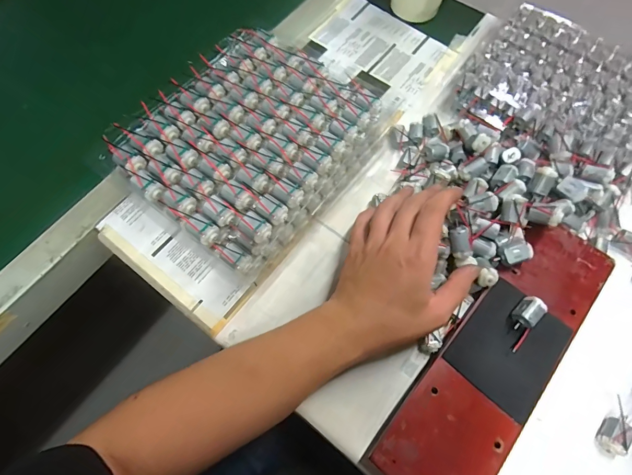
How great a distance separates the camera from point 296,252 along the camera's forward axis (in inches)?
14.58

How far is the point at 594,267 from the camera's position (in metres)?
0.34

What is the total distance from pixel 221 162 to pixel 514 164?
30.5 centimetres

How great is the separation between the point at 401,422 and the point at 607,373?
217mm

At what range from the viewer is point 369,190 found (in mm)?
398

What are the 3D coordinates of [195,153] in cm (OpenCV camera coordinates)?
(-11.6, -8.1, 33.1)

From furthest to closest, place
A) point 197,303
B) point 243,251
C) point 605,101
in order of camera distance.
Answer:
point 605,101 > point 197,303 > point 243,251

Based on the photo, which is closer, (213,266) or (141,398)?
(141,398)

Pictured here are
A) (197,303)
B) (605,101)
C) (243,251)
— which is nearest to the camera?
(243,251)

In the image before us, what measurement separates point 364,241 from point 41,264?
33.9 cm

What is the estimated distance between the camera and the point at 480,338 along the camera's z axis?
0.31m

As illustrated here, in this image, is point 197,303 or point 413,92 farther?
point 413,92

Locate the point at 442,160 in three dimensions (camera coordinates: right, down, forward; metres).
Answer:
(0.144, -0.087, 0.393)

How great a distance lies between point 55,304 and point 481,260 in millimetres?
462

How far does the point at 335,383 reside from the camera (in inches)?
12.74

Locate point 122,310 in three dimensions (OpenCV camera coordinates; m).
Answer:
(-0.588, 0.222, 1.050)

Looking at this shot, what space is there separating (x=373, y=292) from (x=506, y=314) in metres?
0.14

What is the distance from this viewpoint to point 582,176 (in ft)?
1.20

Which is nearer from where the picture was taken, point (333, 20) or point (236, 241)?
point (236, 241)

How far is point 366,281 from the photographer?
0.28m

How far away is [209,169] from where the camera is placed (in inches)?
12.57

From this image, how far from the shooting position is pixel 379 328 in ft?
0.89

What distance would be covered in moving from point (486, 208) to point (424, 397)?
0.612 feet
